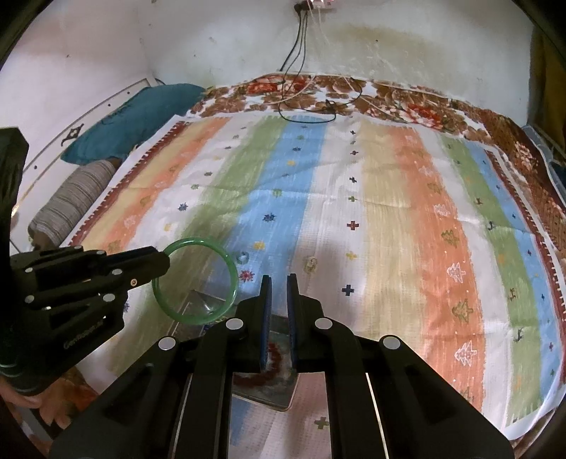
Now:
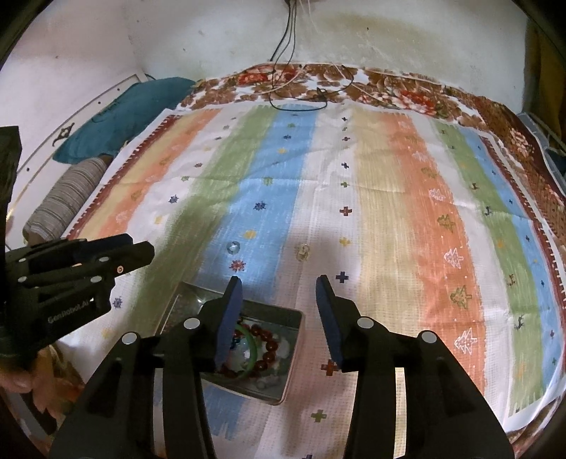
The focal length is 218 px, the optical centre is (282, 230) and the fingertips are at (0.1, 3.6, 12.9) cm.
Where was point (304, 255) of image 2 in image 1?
[312, 268]
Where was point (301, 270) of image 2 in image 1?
[309, 282]
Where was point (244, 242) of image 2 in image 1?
[253, 252]
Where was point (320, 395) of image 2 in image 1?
[323, 404]
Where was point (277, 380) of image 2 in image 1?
[285, 389]
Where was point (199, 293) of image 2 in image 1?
[208, 301]
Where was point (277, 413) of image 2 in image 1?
[282, 420]
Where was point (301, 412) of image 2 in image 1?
[305, 419]
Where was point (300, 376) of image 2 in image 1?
[305, 386]
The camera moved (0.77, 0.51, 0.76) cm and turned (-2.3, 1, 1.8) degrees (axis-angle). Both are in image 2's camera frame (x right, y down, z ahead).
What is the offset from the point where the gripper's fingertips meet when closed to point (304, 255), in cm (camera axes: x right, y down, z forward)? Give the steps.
Match in image 1: (312, 268)
Lens distortion: small
With the camera's turn undone = (312, 268) rotated by (2.3, -1, -1.8) degrees = (309, 258)
Shift in x = 309 − 304 = 5 px, too small to triangulate
Depth by eye ≈ 29.8 cm
Right of the camera = (x − centre x) × depth ÷ focal length = (304 − 282) × 29.8 ÷ 218 = 3.0 cm
Down from the camera = (y − centre y) × depth ÷ focal length = (255 − 230) × 29.8 ÷ 218 = 3.4 cm
Offset = (right, down, depth) − fingertips = (3.0, 3.4, 29.8) − (0.1, 3.6, 12.9) = (2.9, -0.2, 16.9) cm
Would the fingertips close on that exact spot? no
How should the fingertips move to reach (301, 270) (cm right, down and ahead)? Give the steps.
Match in image 1: (309, 282)
Lens distortion: small
With the camera's turn undone = (309, 282) rotated by (2.3, -1, -1.8) degrees = (306, 272)
Shift in x = 306 − 301 = 5 px, too small to triangulate
Depth by eye ≈ 28.6 cm
Right of the camera = (x − centre x) × depth ÷ focal length = (301 − 282) × 28.6 ÷ 218 = 2.5 cm
Down from the camera = (y − centre y) × depth ÷ focal length = (270 − 230) × 28.6 ÷ 218 = 5.2 cm
Offset = (right, down, depth) − fingertips = (2.5, 5.2, 28.6) − (0.1, 3.6, 12.9) = (2.4, 1.6, 15.7) cm
Would the fingertips close on that exact spot? no
